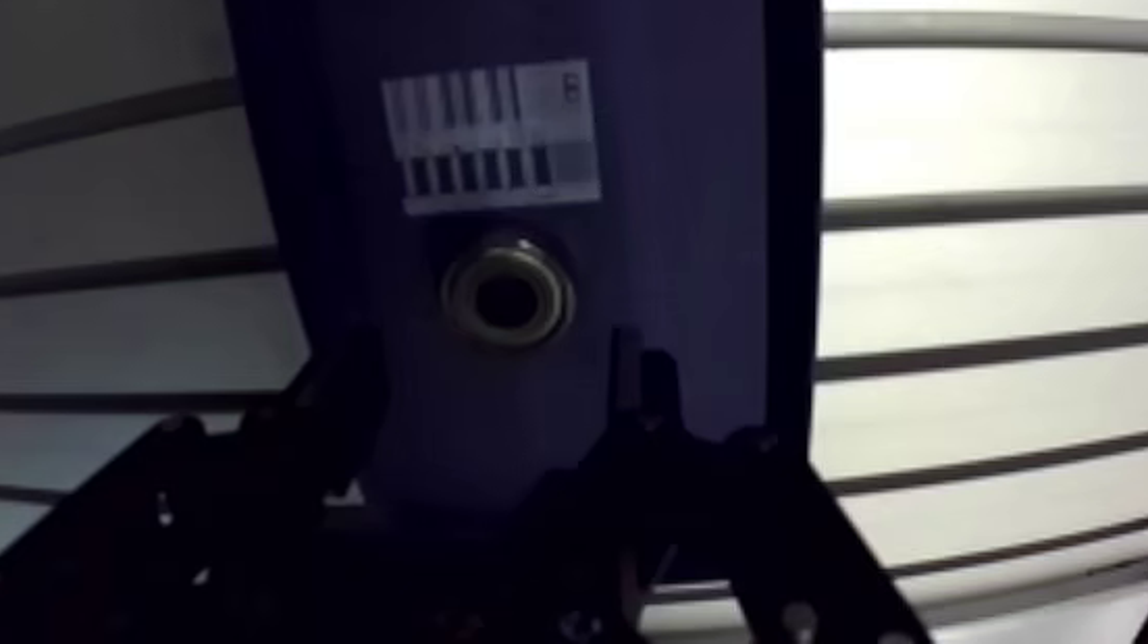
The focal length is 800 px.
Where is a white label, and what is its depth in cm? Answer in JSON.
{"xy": [491, 127], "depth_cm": 18.7}
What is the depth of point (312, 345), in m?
0.193
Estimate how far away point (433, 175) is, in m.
0.192
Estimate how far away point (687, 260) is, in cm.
20.5
